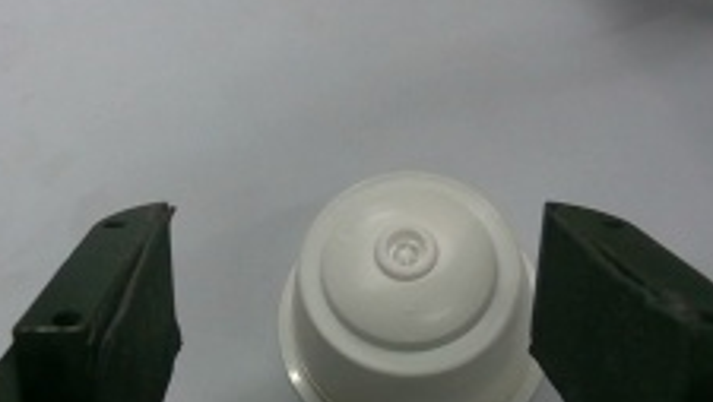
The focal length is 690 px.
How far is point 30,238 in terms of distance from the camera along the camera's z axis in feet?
0.519

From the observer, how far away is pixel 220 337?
143 millimetres

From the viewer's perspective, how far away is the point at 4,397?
6.2 centimetres

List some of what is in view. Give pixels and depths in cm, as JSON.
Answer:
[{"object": "small white cup", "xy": [413, 299], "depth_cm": 10.9}]

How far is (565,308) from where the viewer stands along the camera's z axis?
0.092 m

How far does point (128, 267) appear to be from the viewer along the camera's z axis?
81mm

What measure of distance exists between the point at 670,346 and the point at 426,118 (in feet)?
0.332

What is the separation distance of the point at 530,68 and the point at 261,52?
0.068 metres

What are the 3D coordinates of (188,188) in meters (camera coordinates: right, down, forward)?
(-0.040, -0.003, 0.161)

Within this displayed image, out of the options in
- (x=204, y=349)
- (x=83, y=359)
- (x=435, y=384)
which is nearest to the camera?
(x=83, y=359)

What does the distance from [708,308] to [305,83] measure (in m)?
0.119

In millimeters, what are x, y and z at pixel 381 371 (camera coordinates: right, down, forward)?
(4, 27, 110)

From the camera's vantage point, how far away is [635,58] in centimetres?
16.9

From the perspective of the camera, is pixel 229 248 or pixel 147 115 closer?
pixel 229 248

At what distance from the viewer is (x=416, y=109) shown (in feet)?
0.547

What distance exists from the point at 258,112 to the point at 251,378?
66 millimetres

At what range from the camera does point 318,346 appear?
0.117 meters

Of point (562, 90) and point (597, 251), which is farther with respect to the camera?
point (562, 90)
